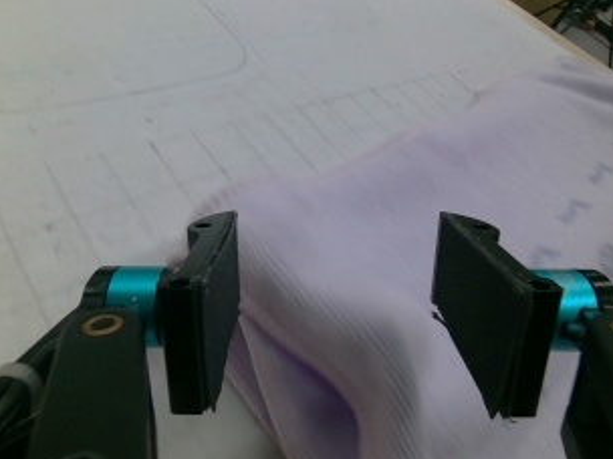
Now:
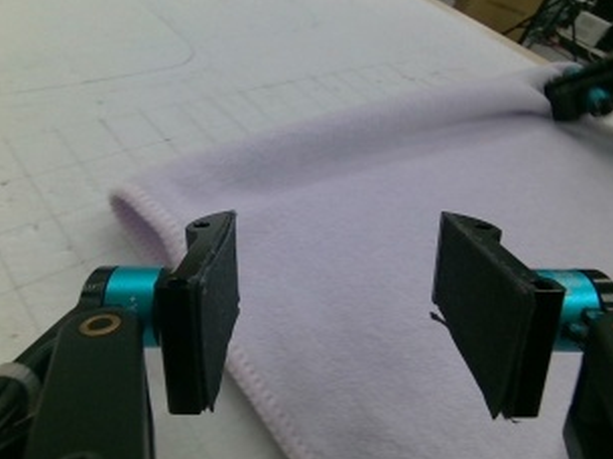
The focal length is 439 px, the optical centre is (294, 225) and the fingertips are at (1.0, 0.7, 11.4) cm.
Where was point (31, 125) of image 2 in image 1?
[75, 150]
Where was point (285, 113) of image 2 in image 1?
[347, 137]
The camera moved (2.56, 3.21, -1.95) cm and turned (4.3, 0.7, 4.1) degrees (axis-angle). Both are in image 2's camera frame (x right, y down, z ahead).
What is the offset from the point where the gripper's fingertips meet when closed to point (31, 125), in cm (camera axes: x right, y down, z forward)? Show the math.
Match in image 1: (75, 150)
Lens distortion: small
Without the rotation = (75, 150) rotated by (-4.3, -0.7, -4.1) degrees = (67, 199)
Shift in y = 199 − 125 = 74 px
Pixels from centre = 199 − 225 = -26 px
Depth = (focal length × move down − pixels from centre × move ahead) / shift = (439 × 3.21 − (-26) × (-1.95)) / 74 = (1409.19 − 50.7) / 74 = 1358.49 / 74 = 18.4 cm
Right of the camera ≈ -11.2 cm
Down from the camera ≈ -4.2 cm
From the fingertips = (right, down, depth) − fingertips = (-11.2, -4.2, 18.4) − (1.0, 0.7, 11.4) = (-12.2, -4.9, 7.0) cm
Would the fingertips close on that exact spot? no
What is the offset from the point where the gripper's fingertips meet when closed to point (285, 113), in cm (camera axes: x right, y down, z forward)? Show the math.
Match in image 1: (347, 137)
Lens distortion: small
Without the rotation = (347, 137) rotated by (-4.3, -0.7, -4.1) degrees = (336, 168)
Shift in y = 168 − 113 = 55 px
Pixels from centre = 168 − 225 = -57 px
Depth = (focal length × move down − pixels from centre × move ahead) / shift = (439 × 3.21 − (-57) × (-1.95)) / 55 = (1409.19 − 111.15) / 55 = 1298.04 / 55 = 23.6 cm
Right of the camera = (x − centre x) × depth / focal length = (285 − 294) × 23.6 / 439 = -0.5 cm
Down from the camera = (y − centre y) × depth / focal length = (113 − 225) × 23.6 / 439 = -6.0 cm
From the fingertips = (right, down, depth) − fingertips = (-0.5, -6.0, 23.6) − (1.0, 0.7, 11.4) = (-1.5, -6.7, 12.2) cm
Would the fingertips close on that exact spot? no
